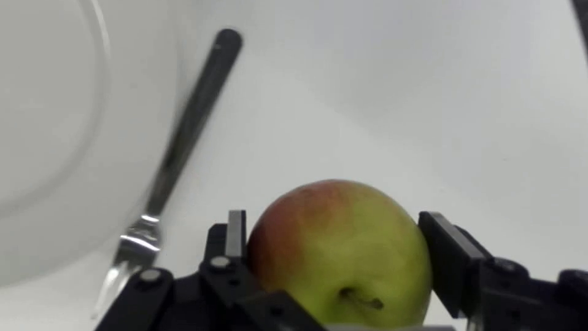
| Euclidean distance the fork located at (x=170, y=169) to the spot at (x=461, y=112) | 0.181 meters |
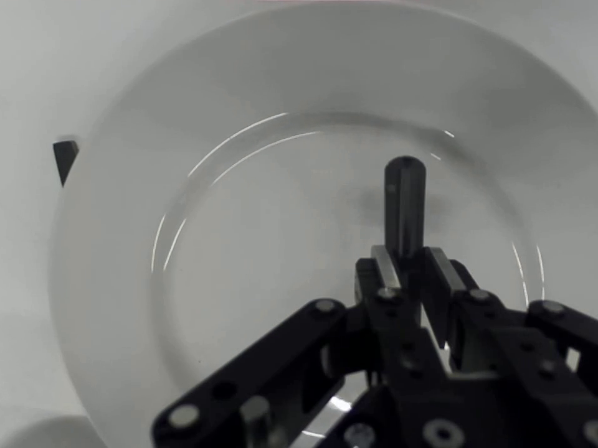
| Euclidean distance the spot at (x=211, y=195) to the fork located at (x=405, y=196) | 0.091 meters |
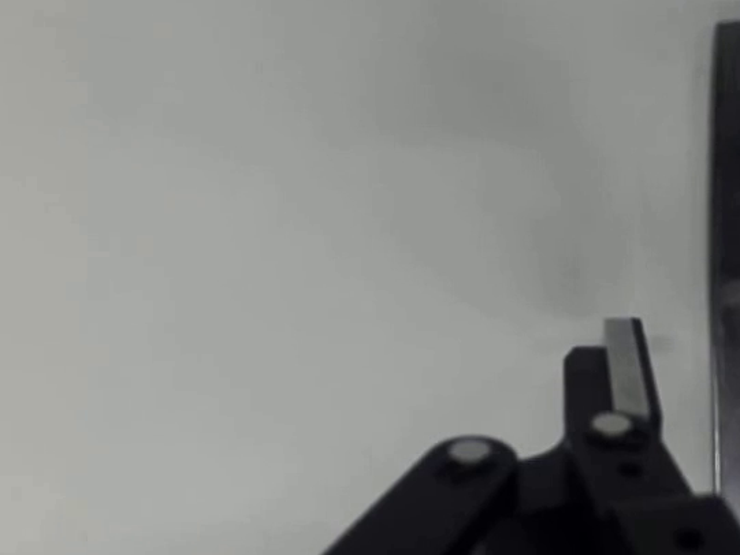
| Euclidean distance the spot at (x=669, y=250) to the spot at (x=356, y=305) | 0.059 meters |
